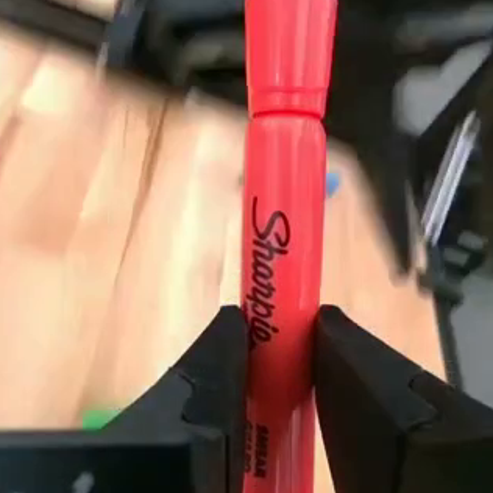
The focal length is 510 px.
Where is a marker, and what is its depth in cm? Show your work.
Position in the image: (292, 7)
Edge pixels: (243, 244), (322, 245)
Size in pixels = sqrt((322 - 243)**2 + (245 - 244)**2) = 79 px
Real size ~ 1.6 cm
Distance from the camera = focal length * real size / size in pixels = 510 * 1.6 / 79 = 10.3 cm
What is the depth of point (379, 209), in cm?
16.1
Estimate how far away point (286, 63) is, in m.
0.098
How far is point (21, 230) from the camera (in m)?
0.425
